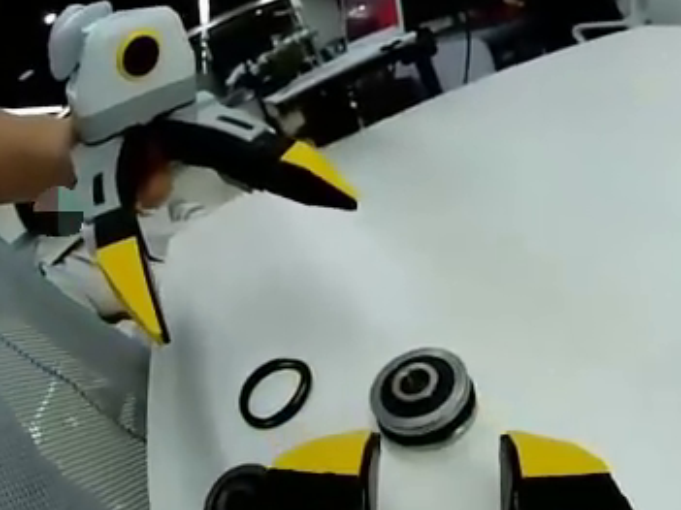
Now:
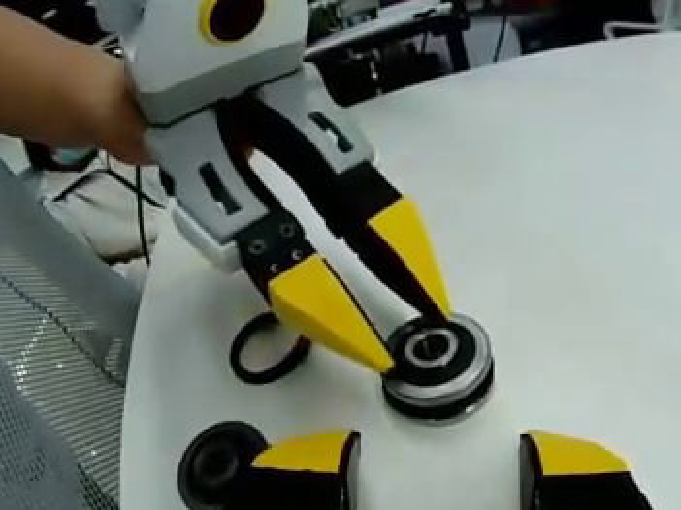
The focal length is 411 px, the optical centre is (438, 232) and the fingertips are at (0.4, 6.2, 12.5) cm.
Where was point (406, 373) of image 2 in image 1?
[394, 406]
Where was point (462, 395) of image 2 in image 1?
[446, 421]
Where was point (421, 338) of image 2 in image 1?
[406, 374]
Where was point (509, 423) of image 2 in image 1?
[492, 442]
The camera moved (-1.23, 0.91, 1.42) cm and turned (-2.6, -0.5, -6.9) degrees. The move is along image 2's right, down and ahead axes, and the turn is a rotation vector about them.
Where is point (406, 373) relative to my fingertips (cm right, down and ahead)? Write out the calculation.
Match in image 1: (394, 406)
Lens distortion: too large to triangulate
Depth by eye ~ 13.8 cm
Right of the camera ~ -1.1 cm
Down from the camera ~ 4.9 cm
From the fingertips = (right, down, depth) - fingertips = (-1.1, 4.9, 13.8) - (0.4, 6.2, 12.5) = (-1.5, -1.3, 1.3) cm
Would closing now pinch that exact spot? maybe
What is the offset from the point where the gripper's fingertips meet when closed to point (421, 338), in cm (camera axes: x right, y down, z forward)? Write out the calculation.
Match in image 1: (406, 374)
Lens distortion: too large to triangulate
Depth by eye ~ 14.9 cm
Right of the camera = (x - centre x) * depth / focal length = (421 - 438) * 14.9 / 411 = -0.6 cm
Down from the camera = (y - centre y) * depth / focal length = (338 - 232) * 14.9 / 411 = 3.8 cm
From the fingertips = (right, down, depth) - fingertips = (-0.6, 3.8, 14.9) - (0.4, 6.2, 12.5) = (-1.0, -2.4, 2.4) cm
Would closing now pinch that exact spot? no
